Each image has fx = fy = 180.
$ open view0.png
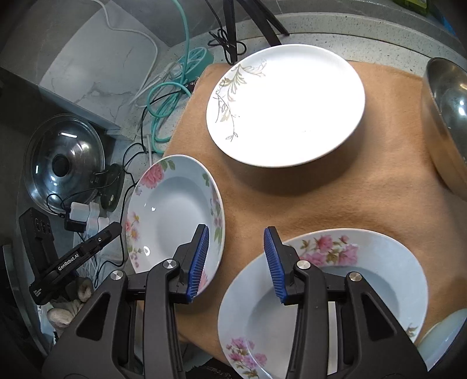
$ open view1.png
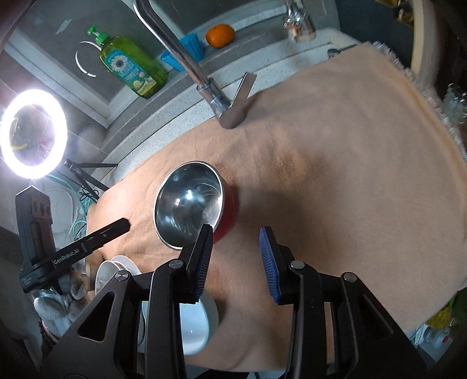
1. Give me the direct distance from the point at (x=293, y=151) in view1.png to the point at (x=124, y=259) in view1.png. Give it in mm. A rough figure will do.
approximately 343 millimeters
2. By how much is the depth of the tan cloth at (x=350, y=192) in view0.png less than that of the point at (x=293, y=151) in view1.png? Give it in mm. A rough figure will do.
104 millimeters
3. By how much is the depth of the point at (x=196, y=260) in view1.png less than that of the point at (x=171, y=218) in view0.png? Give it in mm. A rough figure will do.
134 millimeters
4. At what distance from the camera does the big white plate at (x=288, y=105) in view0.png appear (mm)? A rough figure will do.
approximately 178 millimeters
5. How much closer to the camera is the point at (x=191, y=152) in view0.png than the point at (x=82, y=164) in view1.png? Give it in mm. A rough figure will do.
184 millimeters
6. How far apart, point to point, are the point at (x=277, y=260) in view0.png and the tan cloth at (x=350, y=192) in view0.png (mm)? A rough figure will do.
approximately 92 millimeters
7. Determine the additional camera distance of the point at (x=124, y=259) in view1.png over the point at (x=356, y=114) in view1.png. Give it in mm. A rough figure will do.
approximately 70 millimeters
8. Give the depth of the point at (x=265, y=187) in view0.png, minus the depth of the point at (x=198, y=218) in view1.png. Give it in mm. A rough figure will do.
-76 millimeters
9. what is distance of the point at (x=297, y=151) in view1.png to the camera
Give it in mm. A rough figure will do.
approximately 229 millimeters
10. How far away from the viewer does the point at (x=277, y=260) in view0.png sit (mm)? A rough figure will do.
approximately 84 millimeters
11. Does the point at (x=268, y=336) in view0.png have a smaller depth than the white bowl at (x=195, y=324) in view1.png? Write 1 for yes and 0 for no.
1
